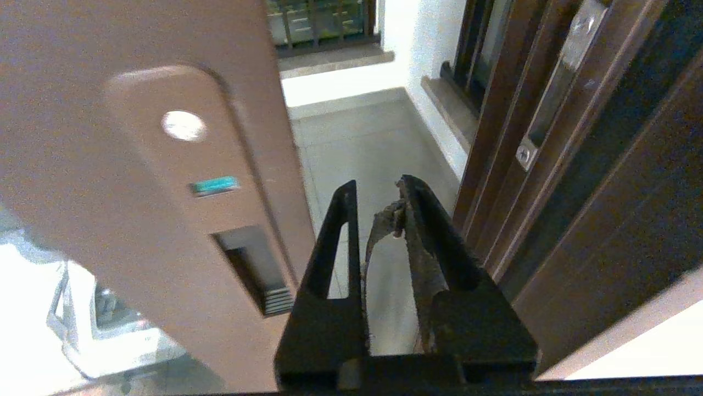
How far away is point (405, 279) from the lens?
1231 millimetres

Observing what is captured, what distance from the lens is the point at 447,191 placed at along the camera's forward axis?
144.6 centimetres

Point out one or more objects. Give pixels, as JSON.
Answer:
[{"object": "metal strike plate", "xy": [555, 99]}, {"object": "railed window", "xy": [324, 21]}]

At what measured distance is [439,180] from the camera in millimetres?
1481

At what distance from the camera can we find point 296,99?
177.7cm
